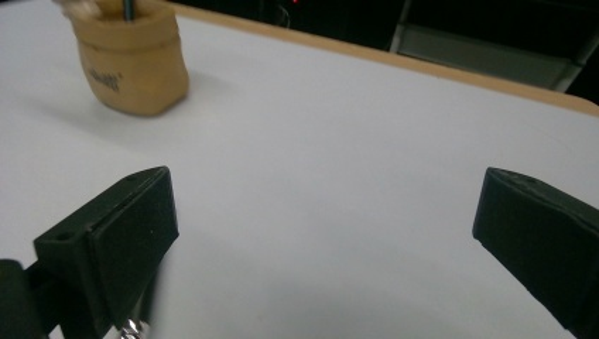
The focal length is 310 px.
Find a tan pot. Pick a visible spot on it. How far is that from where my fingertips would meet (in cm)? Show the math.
Where the fingertips would meet: at (323, 187), depth ≈ 11.2 cm
Tan pot: at (130, 51), depth ≈ 22.3 cm
Ahead = object depth − fingertip depth = 22.3 − 11.2 = 11.1 cm
Right of the fingertips ≈ -13.2 cm
Down from the fingertips ≈ -9.3 cm
Straight-line distance = √(ahead² + right² + down²) = √(11.1² + (-13.2)² + (-9.3)²) = 19.6 cm
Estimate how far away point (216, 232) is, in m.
0.182
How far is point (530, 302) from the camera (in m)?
0.161
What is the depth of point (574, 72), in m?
1.247
